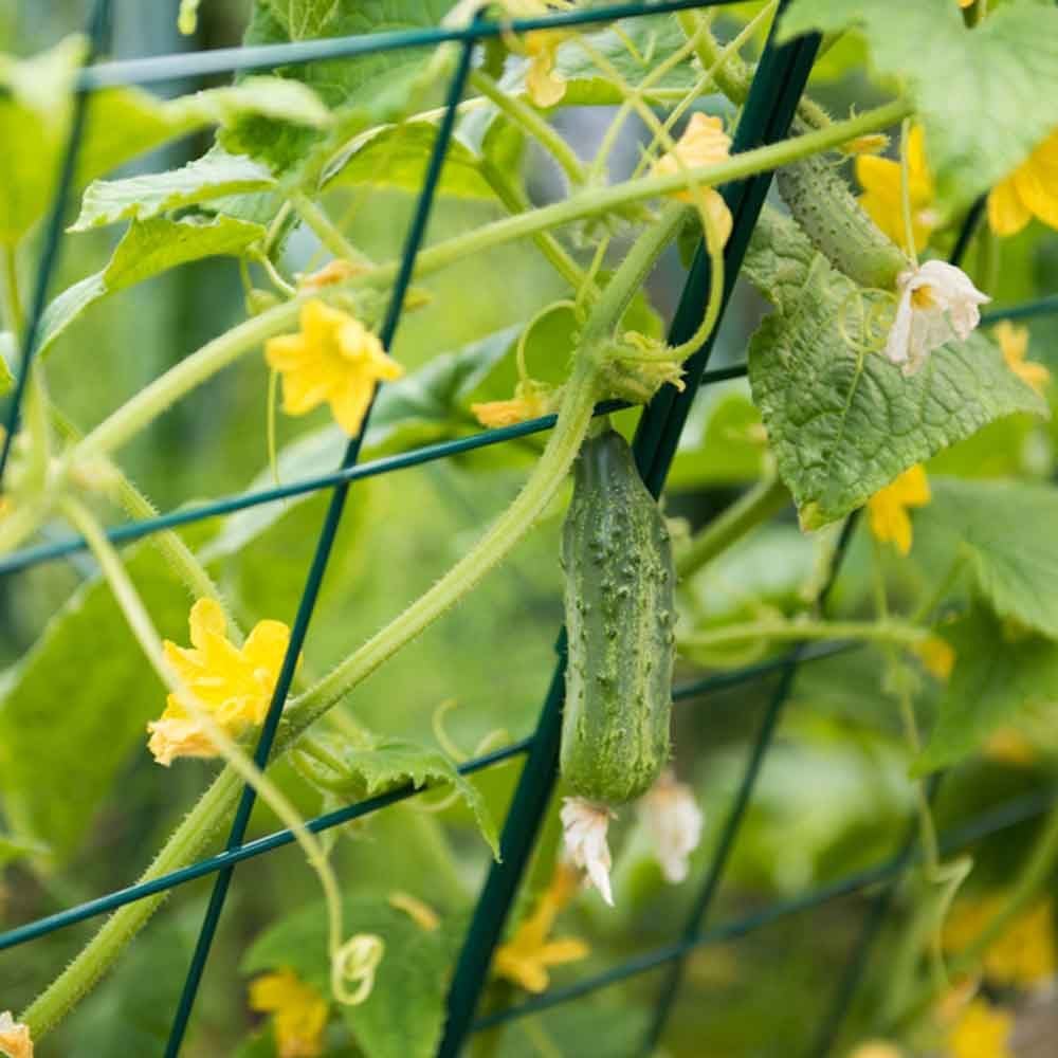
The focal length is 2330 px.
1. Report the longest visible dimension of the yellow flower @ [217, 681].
0.044 m
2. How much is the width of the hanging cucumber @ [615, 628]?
0.028 m
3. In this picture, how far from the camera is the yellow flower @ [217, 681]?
0.602 m
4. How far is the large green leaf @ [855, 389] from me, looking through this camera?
0.651 m
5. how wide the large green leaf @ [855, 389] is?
0.073 m
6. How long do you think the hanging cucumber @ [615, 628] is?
0.098 m
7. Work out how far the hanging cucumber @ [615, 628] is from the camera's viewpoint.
0.618 m
